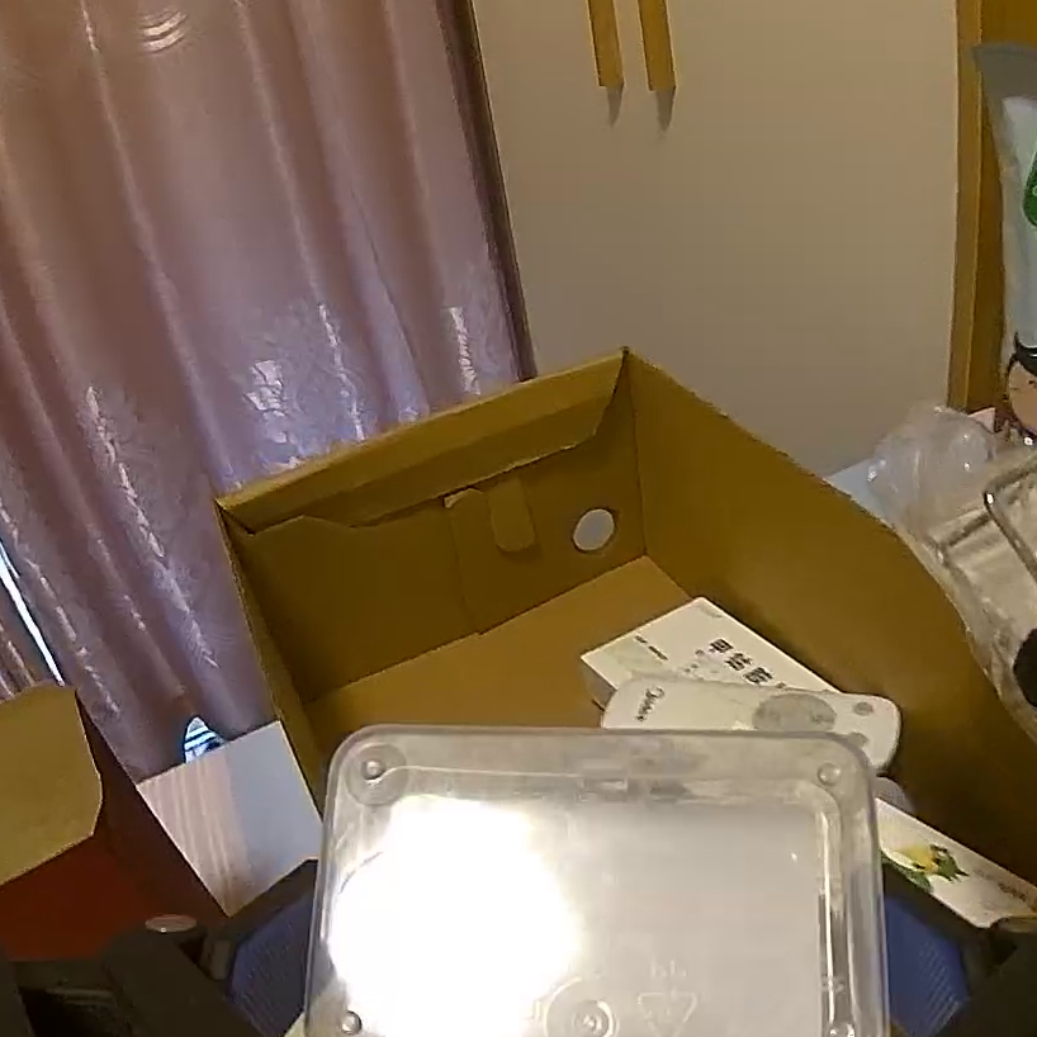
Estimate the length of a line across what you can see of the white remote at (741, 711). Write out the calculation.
Actual size ≈ 11.3 cm
Edges: (615, 691), (898, 737)
Size in the image = sqrt((898 - 615)^2 + (737 - 691)^2) = 287 px
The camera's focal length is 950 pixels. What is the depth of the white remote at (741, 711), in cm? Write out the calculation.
Distance = focal length * actual size / size in the image = 950 * 11.3 / 287 = 37.4 cm
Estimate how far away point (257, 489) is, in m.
0.390
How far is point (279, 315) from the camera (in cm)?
113.7
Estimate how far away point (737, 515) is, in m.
0.407
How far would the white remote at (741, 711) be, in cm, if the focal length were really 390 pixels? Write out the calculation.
Distance = focal length * actual size / size in the image = 390 * 11.3 / 287 = 15.4 cm
